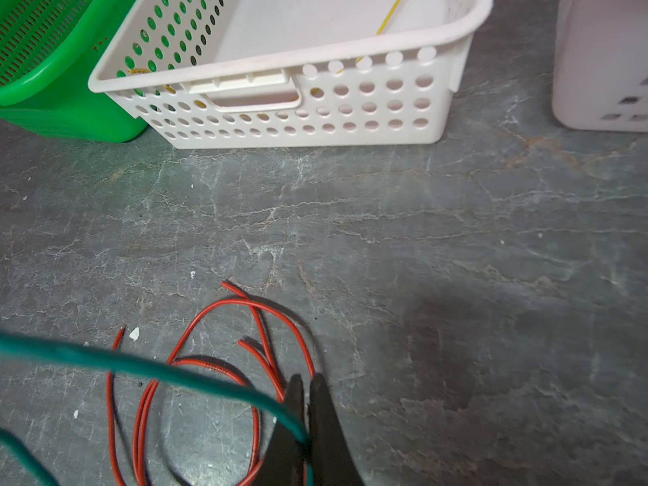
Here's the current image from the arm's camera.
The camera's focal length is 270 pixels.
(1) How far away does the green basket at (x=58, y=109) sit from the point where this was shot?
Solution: The distance between the lens and the green basket at (x=58, y=109) is 21.8cm.
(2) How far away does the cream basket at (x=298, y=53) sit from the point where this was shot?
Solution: The distance between the lens and the cream basket at (x=298, y=53) is 13.5cm.
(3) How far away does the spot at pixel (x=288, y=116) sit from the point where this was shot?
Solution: The distance between the lens and the spot at pixel (x=288, y=116) is 18.4cm.
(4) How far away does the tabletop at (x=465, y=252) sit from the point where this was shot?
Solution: The distance between the lens and the tabletop at (x=465, y=252) is 16.4cm.
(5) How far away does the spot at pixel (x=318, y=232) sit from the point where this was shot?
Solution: The distance between the lens and the spot at pixel (x=318, y=232) is 19.0cm.
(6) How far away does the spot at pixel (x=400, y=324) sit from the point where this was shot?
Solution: The distance between the lens and the spot at pixel (x=400, y=324) is 15.8cm.
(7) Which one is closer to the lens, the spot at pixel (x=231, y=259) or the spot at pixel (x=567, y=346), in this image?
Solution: Looking at the spot at pixel (x=231, y=259) and the spot at pixel (x=567, y=346), the camera sits closer to the spot at pixel (x=567, y=346).
